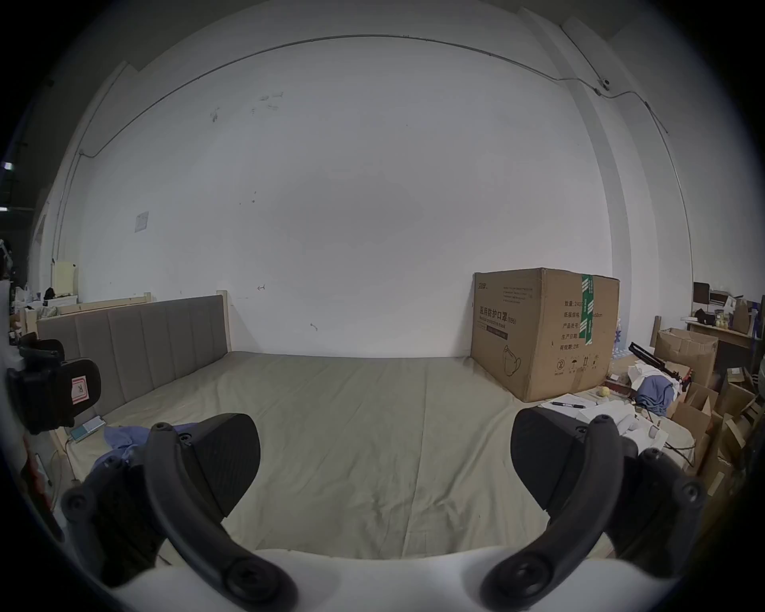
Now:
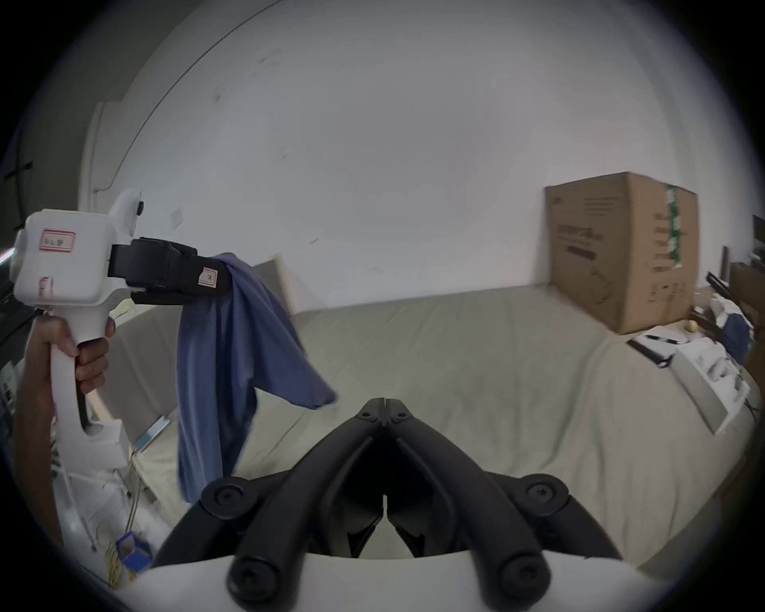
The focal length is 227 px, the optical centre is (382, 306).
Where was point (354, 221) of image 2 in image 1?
[302, 278]
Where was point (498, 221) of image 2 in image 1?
[428, 299]
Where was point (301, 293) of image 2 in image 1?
[240, 333]
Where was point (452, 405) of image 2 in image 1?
[362, 449]
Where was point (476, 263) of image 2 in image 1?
[403, 333]
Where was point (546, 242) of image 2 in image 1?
[470, 320]
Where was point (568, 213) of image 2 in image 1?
[489, 298]
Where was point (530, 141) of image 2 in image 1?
[471, 231]
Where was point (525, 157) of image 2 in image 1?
[463, 245]
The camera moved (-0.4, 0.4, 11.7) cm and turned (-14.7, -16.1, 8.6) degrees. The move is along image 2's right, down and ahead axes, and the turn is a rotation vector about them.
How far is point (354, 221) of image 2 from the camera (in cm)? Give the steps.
Same point in image 1: (302, 278)
Lens distortion: small
Corrected for the turn = (302, 278) rotated by (14.7, 16.1, -8.6) degrees = (359, 227)
Shift in y = 227 - 221 = 6 px, too small to triangulate
Estimated depth ≈ 111.0 cm
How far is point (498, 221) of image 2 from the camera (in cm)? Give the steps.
Same point in image 1: (428, 299)
Lens distortion: too large to triangulate
Estimated depth ≈ 95.9 cm
